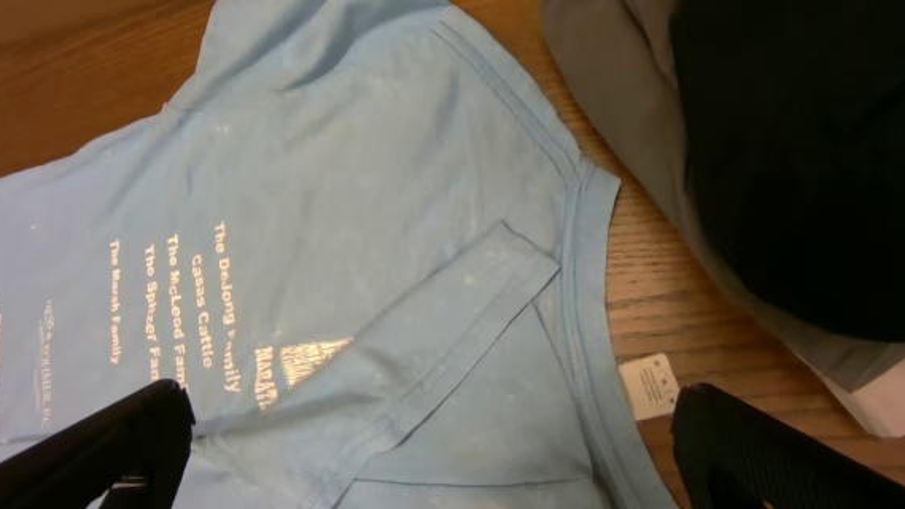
Q1. For a robot that picked up the cloth near (x=314, y=247), which way would it carry it to reach the grey garment near (x=629, y=101), left or right in the frame?
A1. right

Q2. Which way should someone move the white tag near (x=649, y=380) so it appears centred left-to-right in the photo, with the camera unchanged?
A2. left

Q3. On screen, must the cloth near (x=314, y=247) move down or up to reach the white tag near (x=649, y=380)?
A3. down

Q4. Is the white tag near (x=649, y=380) narrow enough to fit between fingers that open to 1.1 cm?
A4. no

